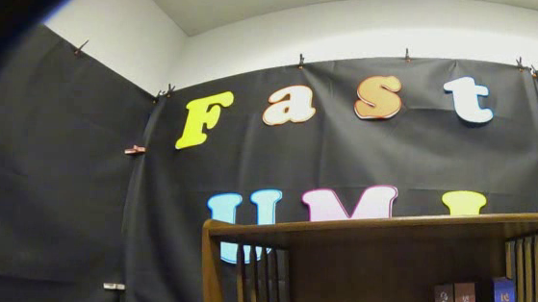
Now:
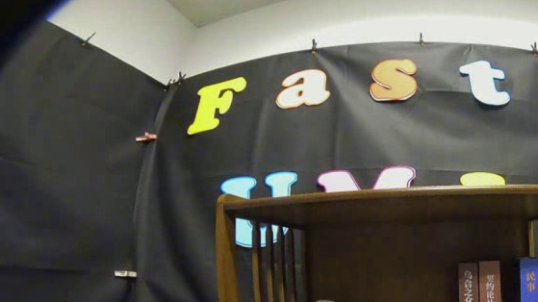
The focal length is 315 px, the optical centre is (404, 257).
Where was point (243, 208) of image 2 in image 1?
[228, 234]
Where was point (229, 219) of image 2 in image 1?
[214, 241]
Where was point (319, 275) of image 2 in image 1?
[301, 294]
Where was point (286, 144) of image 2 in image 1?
[271, 161]
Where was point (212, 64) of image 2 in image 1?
[201, 77]
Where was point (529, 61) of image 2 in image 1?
[514, 76]
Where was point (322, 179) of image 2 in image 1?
[307, 197]
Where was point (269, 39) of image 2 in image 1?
[257, 52]
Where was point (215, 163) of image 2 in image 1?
[202, 178]
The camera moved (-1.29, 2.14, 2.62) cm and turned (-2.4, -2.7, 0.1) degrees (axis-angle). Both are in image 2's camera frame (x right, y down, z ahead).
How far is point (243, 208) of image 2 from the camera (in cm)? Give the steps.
Match in image 1: (228, 234)
Lens distortion: too large to triangulate
Estimated depth: about 40.6 cm
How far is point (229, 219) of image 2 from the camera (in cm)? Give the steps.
Match in image 1: (214, 241)
Lens distortion: too large to triangulate
Estimated depth: about 41.7 cm
